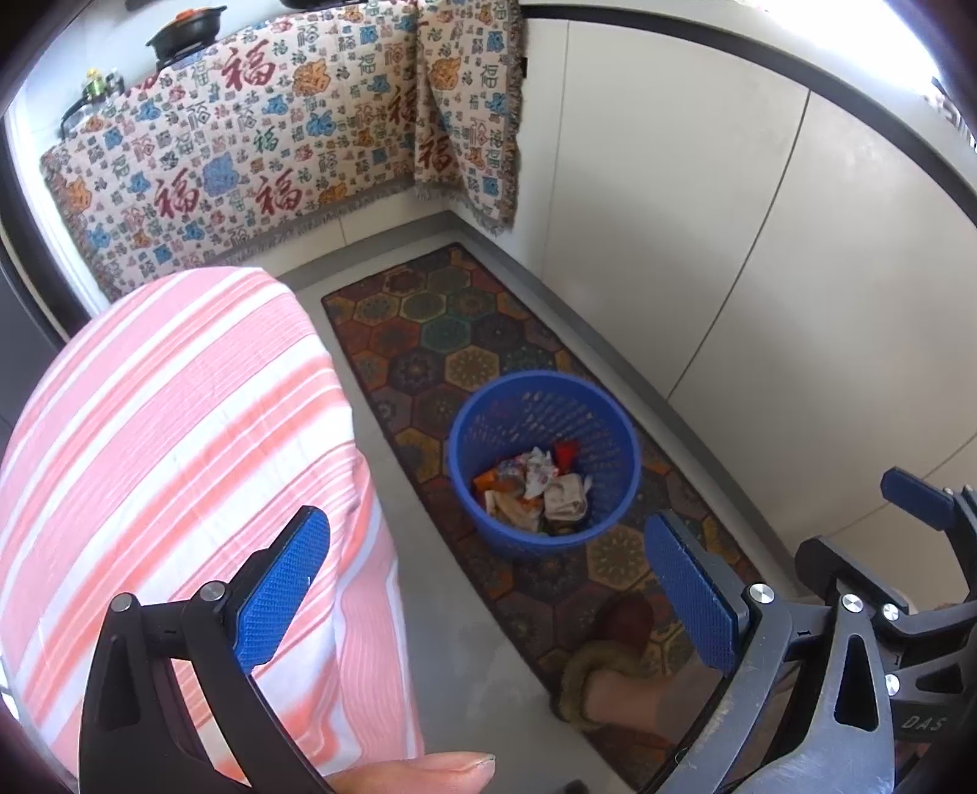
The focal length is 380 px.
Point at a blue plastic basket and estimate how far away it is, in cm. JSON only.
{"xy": [520, 411], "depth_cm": 54.9}
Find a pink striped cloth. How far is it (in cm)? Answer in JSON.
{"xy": [184, 426], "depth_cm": 21.8}
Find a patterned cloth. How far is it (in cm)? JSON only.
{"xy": [300, 120], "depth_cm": 63.2}
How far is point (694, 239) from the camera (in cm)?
44.6
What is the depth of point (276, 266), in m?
0.87
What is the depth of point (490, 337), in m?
0.84
